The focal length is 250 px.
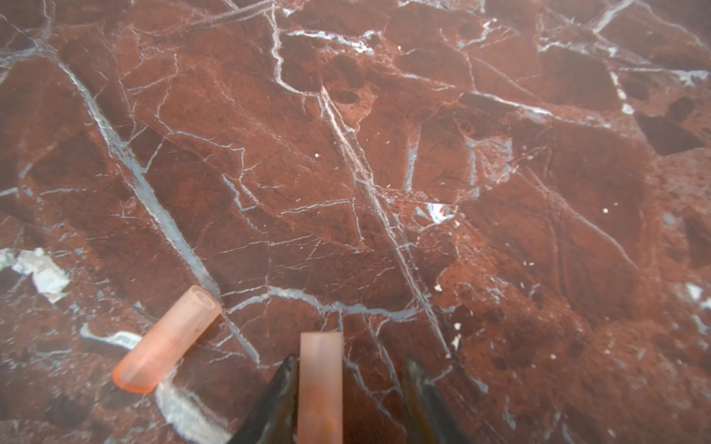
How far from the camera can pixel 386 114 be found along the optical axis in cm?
13.7

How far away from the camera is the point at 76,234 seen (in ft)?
0.39

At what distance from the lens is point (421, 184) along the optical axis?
0.12 meters

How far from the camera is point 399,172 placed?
0.413 feet

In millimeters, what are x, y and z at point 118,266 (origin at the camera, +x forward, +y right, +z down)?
(114, -104, 18)

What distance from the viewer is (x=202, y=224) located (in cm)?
11.9

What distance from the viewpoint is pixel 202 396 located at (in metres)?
0.10

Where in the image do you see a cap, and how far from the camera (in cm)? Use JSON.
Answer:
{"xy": [321, 376], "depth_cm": 9.2}

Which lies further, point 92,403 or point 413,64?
point 413,64

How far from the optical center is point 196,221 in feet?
0.39

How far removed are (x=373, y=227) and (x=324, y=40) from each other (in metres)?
0.12

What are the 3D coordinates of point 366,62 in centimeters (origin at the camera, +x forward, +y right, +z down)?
(14.9, 1.2, -9.0)

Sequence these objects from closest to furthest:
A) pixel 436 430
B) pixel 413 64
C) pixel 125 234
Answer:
pixel 436 430 < pixel 125 234 < pixel 413 64

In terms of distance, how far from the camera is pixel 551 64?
0.476 feet

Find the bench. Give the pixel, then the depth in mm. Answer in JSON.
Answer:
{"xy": [500, 192], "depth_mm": 121}

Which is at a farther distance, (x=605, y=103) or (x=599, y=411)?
(x=605, y=103)

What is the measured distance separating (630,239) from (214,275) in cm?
18.8

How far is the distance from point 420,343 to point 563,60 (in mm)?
172

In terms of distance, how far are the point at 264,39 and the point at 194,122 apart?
0.07 metres
